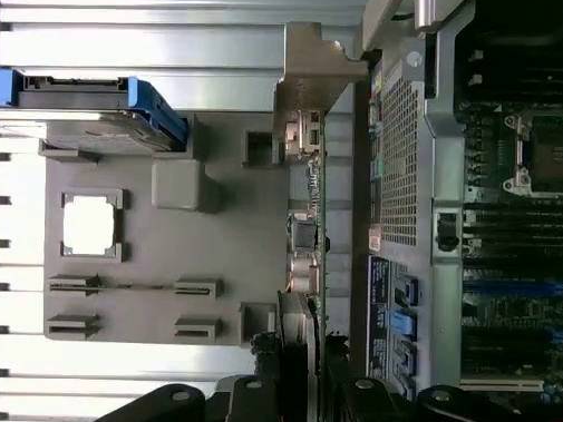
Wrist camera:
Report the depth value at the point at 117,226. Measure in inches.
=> 15.2 inches
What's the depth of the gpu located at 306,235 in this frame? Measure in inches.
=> 6.0 inches
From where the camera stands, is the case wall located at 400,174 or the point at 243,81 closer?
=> the case wall located at 400,174
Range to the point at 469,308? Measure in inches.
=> 15.0 inches
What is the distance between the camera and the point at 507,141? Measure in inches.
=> 15.0 inches
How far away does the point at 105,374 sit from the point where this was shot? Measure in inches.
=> 15.6 inches
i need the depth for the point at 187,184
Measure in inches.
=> 10.0 inches
